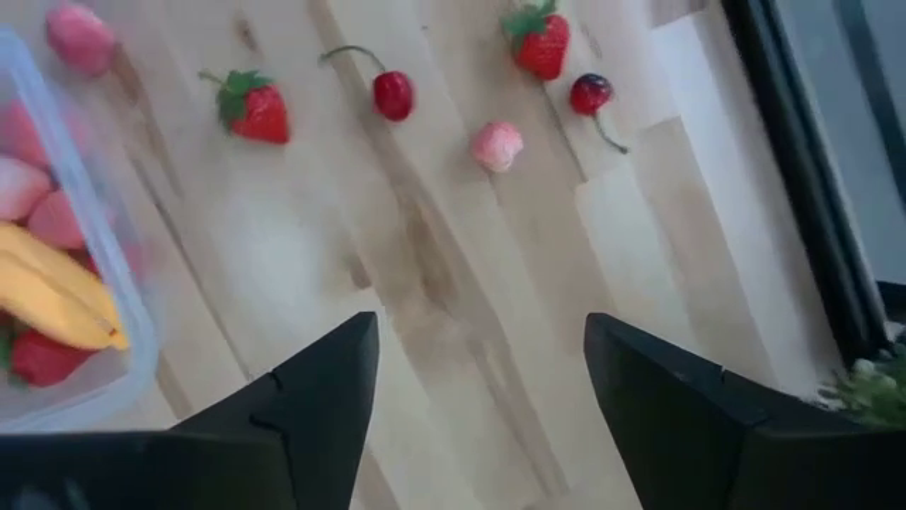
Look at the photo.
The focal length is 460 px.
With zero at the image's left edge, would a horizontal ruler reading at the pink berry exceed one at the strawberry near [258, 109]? yes
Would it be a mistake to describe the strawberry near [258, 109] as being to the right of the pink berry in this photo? yes
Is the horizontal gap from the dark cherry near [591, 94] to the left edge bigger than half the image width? yes
